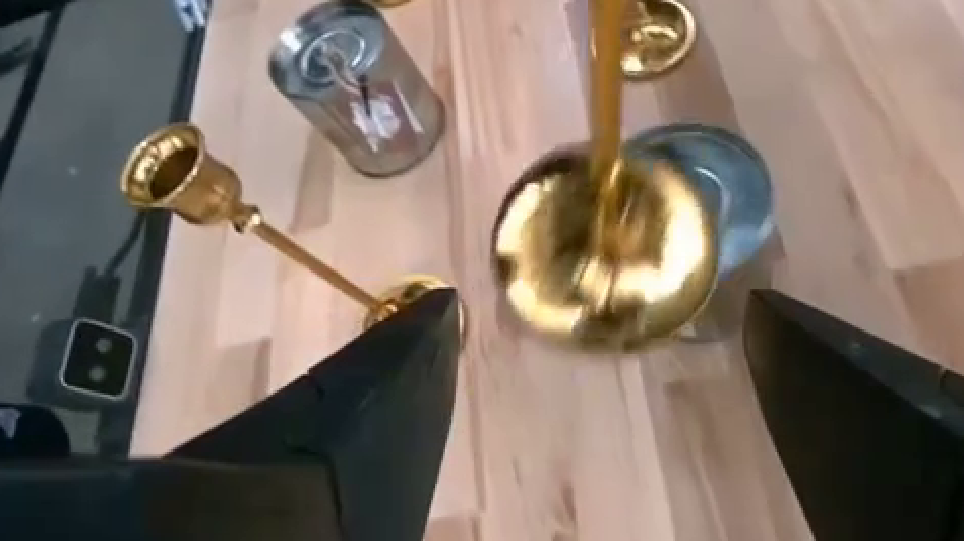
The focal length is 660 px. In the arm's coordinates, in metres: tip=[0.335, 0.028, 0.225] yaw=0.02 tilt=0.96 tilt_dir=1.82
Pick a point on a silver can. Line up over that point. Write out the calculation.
Silver can: at (342, 68)
Going straight down, the gripper lands at: (736, 505)
Error right in the picture ≈ -0.179 m
Error up in the picture ≈ 0.223 m
Picture right, in the arm's axes = (cos(yaw), sin(yaw)) = (cos(0.02), sin(0.02)) = (1.000, 0.020)
Picture up, in the arm's axes = (-sin(yaw), cos(yaw)) = (-0.020, 1.000)
Move = error right · picture right + error up · picture up = -0.179 · (1.000, 0.020) + 0.223 · (-0.020, 1.000) = (-0.183, 0.219) m
Goal = tip + move = (0.335, 0.028) + (-0.183, 0.219) = (0.152, 0.247) m
Length of the move = √((-0.183)² + 0.219²) = 0.285 m
Lined up to begin with (within 0.02 m)? 0.285 ≥ 0.02, so no
